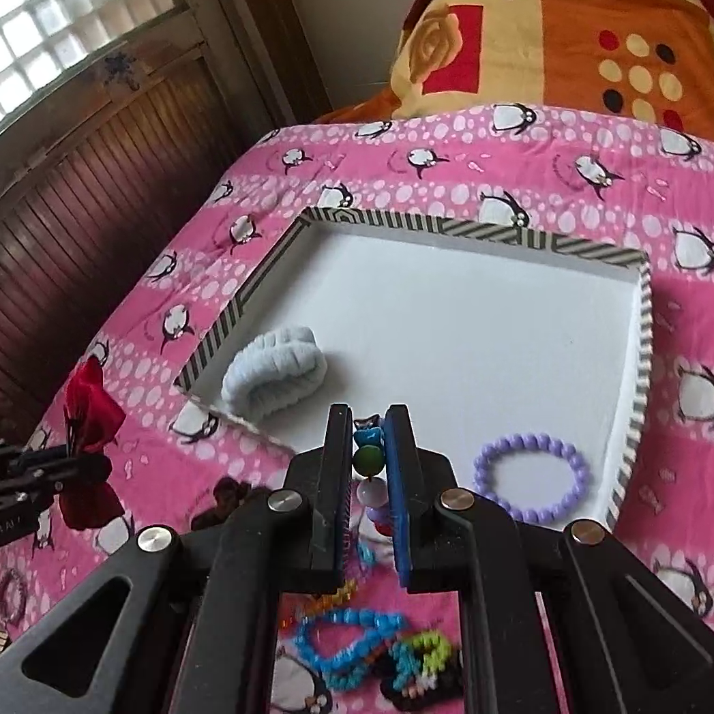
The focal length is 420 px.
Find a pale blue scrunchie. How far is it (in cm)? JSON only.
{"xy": [280, 367], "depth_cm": 29.4}
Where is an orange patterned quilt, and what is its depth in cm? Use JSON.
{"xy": [602, 20], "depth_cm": 37.6}
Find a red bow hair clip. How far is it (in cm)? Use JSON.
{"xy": [95, 417], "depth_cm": 19.6}
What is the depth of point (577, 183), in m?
0.358
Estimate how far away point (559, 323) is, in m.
0.294
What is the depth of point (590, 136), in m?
0.369
